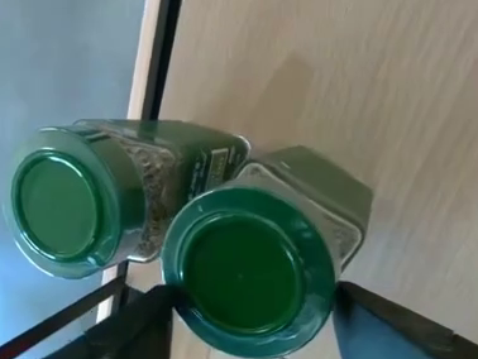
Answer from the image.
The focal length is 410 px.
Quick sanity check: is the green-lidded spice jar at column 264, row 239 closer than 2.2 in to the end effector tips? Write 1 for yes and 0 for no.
1
